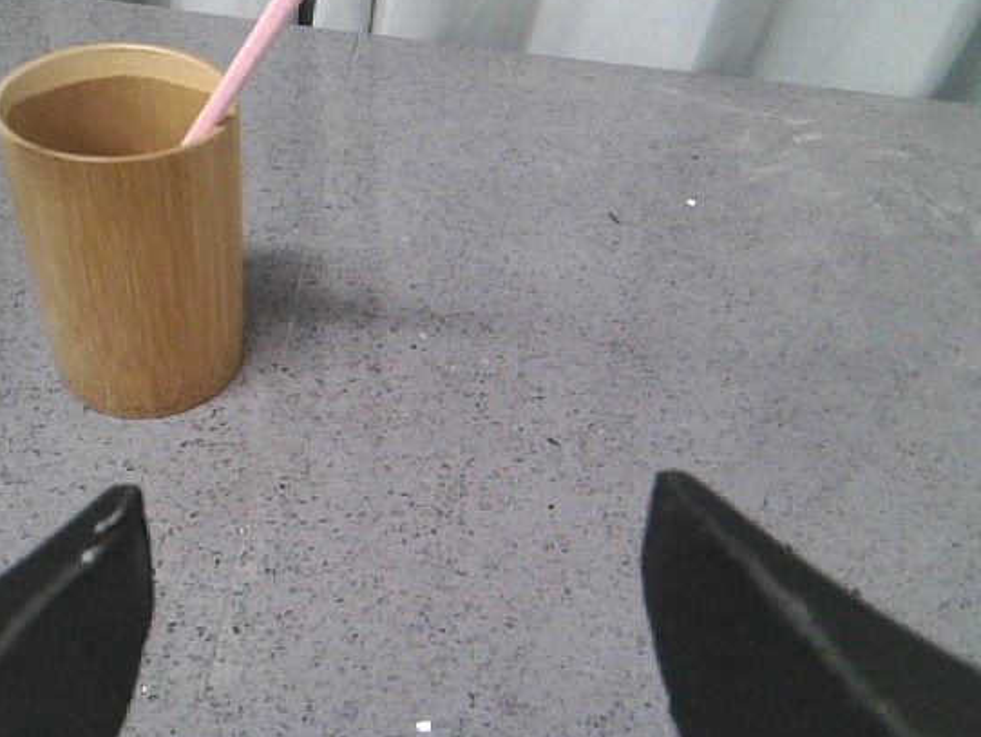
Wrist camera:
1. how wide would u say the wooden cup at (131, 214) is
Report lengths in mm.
78 mm.
